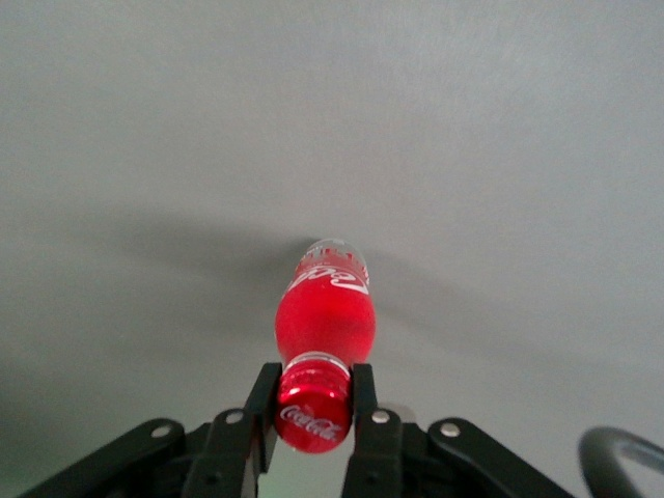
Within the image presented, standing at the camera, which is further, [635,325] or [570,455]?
[570,455]

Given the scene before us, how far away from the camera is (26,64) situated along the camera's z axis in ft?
1.031

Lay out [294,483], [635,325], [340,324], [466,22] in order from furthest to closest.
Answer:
1. [294,483]
2. [635,325]
3. [466,22]
4. [340,324]

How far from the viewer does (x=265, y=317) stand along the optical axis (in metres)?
0.374

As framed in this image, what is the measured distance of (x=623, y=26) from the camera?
30.2 cm

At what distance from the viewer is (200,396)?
39.9cm

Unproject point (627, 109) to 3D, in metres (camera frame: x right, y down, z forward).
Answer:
(0.234, -0.113, 0.319)

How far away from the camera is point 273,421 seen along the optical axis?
13.4cm

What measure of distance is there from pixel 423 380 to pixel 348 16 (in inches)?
12.91

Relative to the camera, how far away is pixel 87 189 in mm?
342

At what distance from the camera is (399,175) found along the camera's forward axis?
33.6 cm

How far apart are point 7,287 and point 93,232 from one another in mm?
105

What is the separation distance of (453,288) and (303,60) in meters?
0.233

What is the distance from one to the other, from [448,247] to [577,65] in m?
0.174

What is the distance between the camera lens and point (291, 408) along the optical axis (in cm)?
12.2

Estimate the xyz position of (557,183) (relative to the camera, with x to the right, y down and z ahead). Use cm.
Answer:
(18.7, -5.6, 33.6)

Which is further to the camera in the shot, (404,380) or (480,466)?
(404,380)

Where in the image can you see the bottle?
(324, 316)
